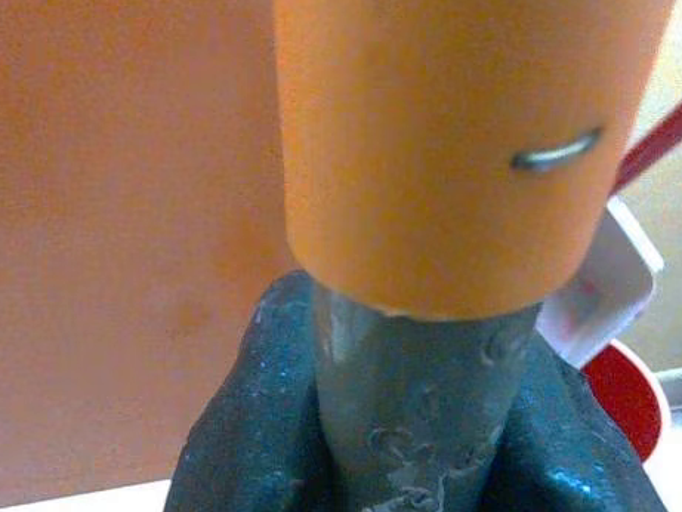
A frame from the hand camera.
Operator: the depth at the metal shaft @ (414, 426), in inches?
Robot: 2.2 inches, roughly.
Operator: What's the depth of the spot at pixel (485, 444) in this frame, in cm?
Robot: The camera is 6.1 centimeters from the spot at pixel (485, 444).
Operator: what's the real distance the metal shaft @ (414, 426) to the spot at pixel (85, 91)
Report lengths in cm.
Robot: Somewhere around 53.1 centimeters.
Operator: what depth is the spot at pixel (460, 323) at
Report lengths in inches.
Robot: The depth is 2.2 inches.
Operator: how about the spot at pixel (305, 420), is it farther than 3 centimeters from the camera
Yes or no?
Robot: yes
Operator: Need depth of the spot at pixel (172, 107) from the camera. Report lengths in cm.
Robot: Roughly 53.9 centimeters from the viewpoint.
